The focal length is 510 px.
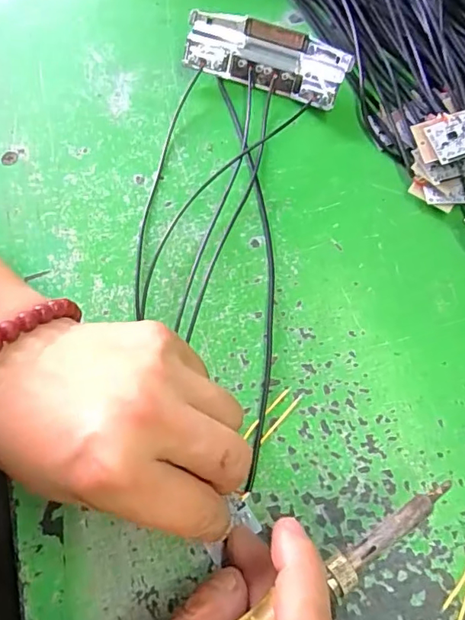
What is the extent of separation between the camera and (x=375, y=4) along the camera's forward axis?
31.7 cm

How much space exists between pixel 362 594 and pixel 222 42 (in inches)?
11.91

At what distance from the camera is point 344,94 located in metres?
0.305

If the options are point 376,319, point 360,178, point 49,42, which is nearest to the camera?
point 376,319

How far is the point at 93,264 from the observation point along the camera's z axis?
274 millimetres

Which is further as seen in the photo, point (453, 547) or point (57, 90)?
point (57, 90)

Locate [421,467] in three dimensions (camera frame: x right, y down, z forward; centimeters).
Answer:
(8.7, 7.2, 23.7)

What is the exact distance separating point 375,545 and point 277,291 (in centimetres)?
12.5

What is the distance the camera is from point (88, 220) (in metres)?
0.283

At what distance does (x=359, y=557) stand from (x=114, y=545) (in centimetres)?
10.6

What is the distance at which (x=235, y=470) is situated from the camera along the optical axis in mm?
193

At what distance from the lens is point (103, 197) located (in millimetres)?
287

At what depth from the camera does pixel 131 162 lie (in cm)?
29.4

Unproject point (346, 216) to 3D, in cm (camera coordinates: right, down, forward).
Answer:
(6.4, -5.2, 28.1)

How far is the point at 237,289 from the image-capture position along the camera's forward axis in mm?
268

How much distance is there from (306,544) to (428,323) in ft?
0.439

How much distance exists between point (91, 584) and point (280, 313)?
14.8 centimetres

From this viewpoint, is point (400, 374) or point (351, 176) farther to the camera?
point (351, 176)

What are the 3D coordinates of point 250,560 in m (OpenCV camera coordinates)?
(0.007, 0.100, 0.209)

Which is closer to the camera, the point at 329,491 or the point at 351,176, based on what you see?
the point at 329,491

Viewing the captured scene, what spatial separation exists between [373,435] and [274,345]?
63mm

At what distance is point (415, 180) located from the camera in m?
0.279

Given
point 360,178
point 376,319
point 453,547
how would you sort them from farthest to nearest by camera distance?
point 360,178
point 376,319
point 453,547
